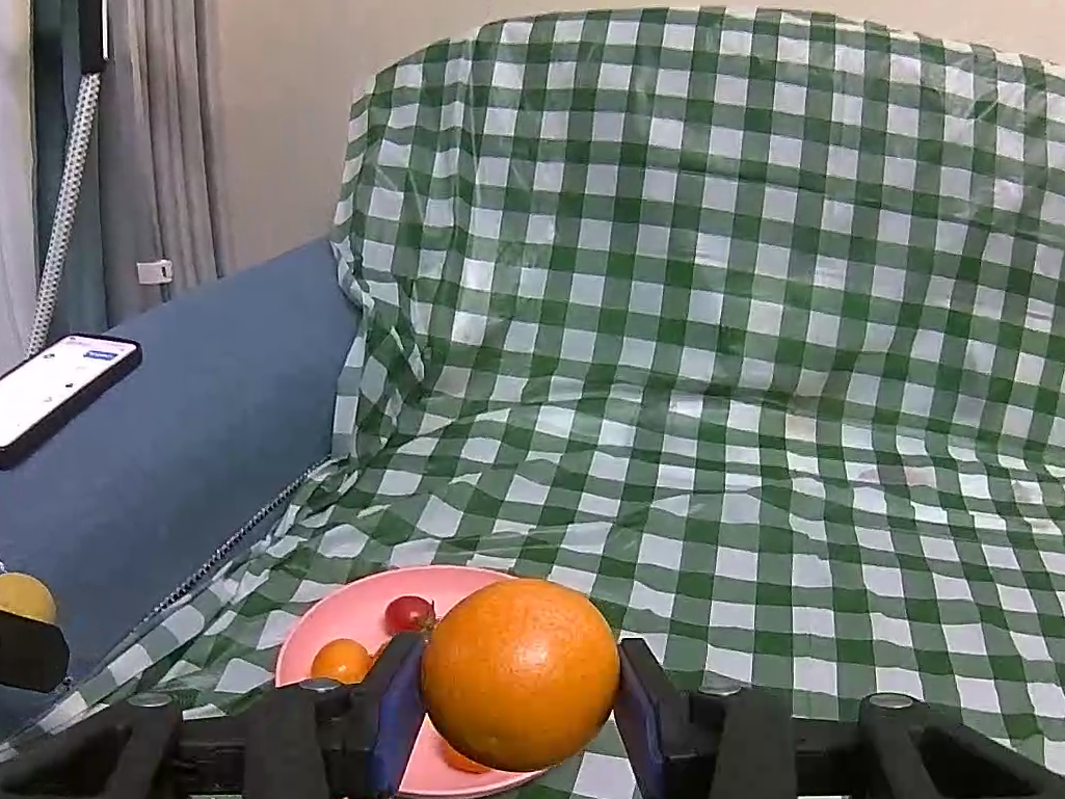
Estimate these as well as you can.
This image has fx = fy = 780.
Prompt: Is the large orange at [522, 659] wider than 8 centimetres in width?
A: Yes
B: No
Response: B

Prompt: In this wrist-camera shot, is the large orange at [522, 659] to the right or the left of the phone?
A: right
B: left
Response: A

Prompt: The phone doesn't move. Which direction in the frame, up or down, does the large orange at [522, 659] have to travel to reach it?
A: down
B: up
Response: B

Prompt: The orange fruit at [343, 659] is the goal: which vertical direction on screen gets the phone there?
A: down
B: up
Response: A

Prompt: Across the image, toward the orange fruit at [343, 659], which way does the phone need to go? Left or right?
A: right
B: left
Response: A

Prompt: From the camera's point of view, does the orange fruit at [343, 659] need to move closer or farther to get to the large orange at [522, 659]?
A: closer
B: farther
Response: A

